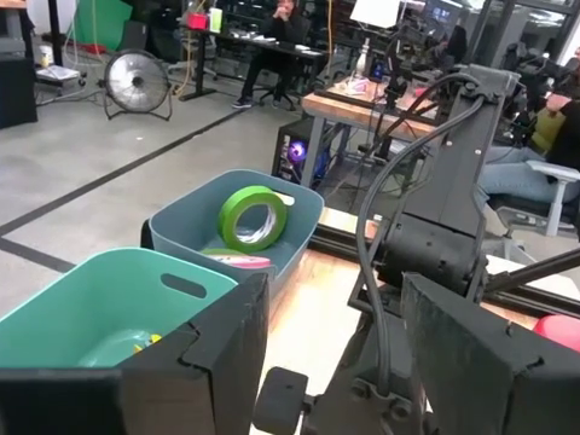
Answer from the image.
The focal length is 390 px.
In the comparison between the surface at (538,157) and the bin wall near (193,235), the closer to the camera is the bin wall near (193,235).
In the comparison between the green tape near (253,218) and the surface at (57,67), the closer to the camera is the green tape near (253,218).
In the comparison between the surface at (4,24) and the surface at (369,67), the closer to the camera is the surface at (369,67).
In the comparison between the surface at (187,155) and the surface at (428,313), the closer to the camera is the surface at (428,313).
